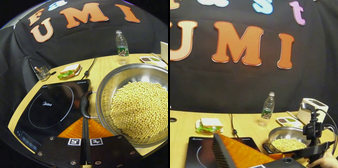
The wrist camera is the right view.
Kindly provide the distance between pixel x=198, y=40 and the pot at pixel x=285, y=134.
(a) 82 centimetres
(b) 48 centimetres
a
Tell me the distance from the viewpoint to pixel x=234, y=43.
(a) 90 centimetres
(b) 187 centimetres
a
Is pixel x=246, y=161 or the pot at pixel x=285, y=134 the nearer one?
(a) pixel x=246, y=161
(b) the pot at pixel x=285, y=134
a
camera distance: pixel x=173, y=113 less than pixel x=216, y=29?
(a) Yes
(b) No
a
How far does pixel x=198, y=40 lie from the point of view of this shot?
(a) 80 centimetres
(b) 145 centimetres
(c) 44 centimetres
a
What distance separates pixel x=188, y=94 from the camera?
(a) 41 centimetres
(b) 83 centimetres
b
Is pixel x=277, y=42 more than 260 centimetres from where the picture was taken?
(a) Yes
(b) No
b
